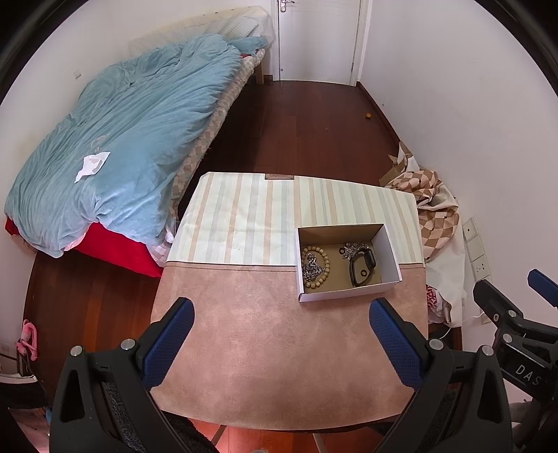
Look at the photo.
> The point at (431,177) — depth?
74.7 cm
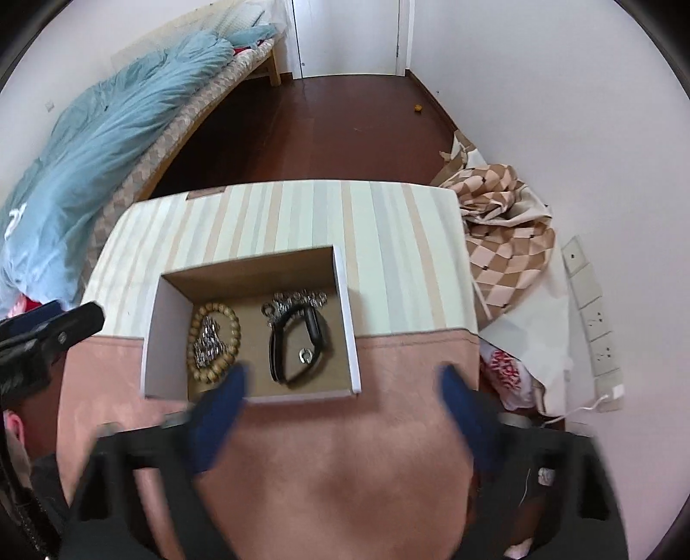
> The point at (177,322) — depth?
23.8 cm
